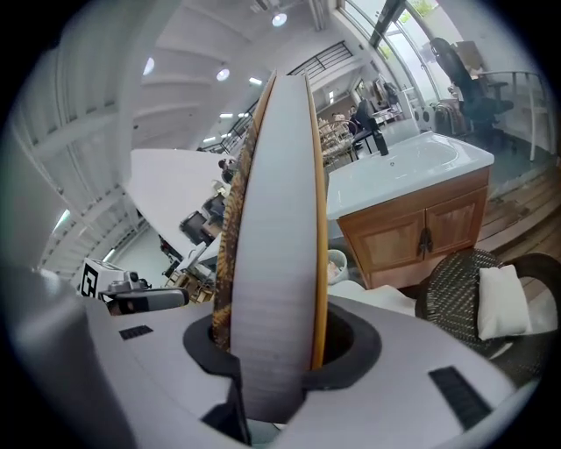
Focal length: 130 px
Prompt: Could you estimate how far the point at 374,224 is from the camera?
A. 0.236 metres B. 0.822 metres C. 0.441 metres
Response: C. 0.441 metres

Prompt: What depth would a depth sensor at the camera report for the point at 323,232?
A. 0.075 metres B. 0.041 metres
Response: A. 0.075 metres

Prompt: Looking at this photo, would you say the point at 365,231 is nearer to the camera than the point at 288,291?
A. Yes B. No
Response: B. No

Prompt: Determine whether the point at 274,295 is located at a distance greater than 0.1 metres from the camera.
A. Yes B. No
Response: B. No

